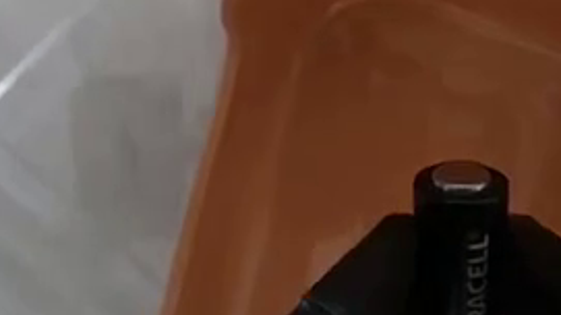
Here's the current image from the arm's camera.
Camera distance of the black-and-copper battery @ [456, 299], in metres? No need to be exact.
0.09
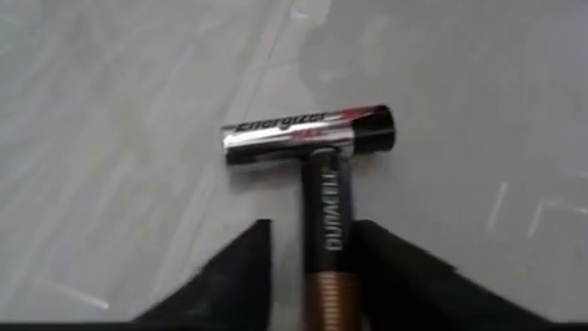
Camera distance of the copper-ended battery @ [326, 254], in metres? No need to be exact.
0.09
